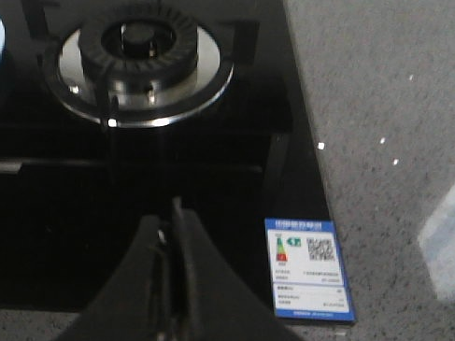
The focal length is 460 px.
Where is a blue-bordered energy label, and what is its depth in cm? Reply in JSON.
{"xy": [306, 281], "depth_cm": 28.8}
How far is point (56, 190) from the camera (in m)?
0.341
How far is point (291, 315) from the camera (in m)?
0.275
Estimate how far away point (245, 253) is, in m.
0.302
